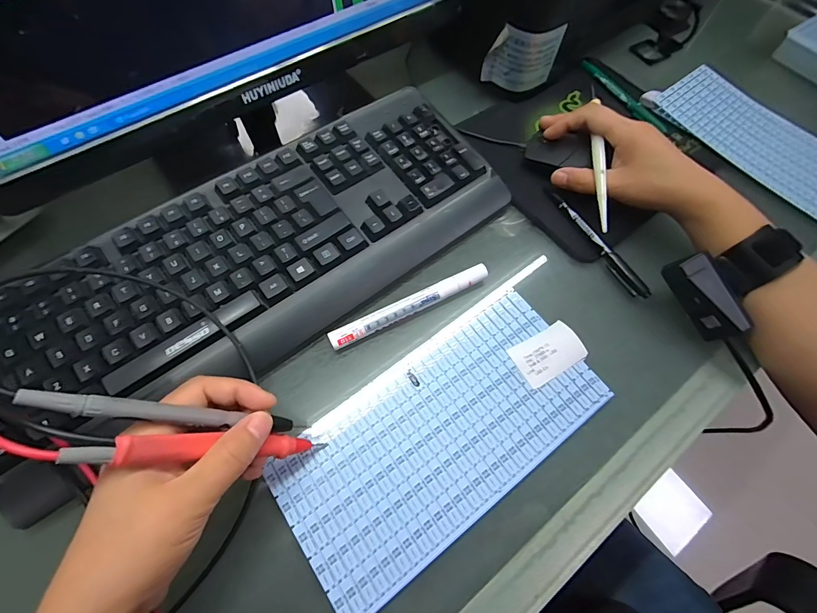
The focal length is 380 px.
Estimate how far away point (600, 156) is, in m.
0.34
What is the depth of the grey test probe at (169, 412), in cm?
20.4
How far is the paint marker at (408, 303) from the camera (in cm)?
31.5
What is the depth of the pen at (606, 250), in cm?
35.1
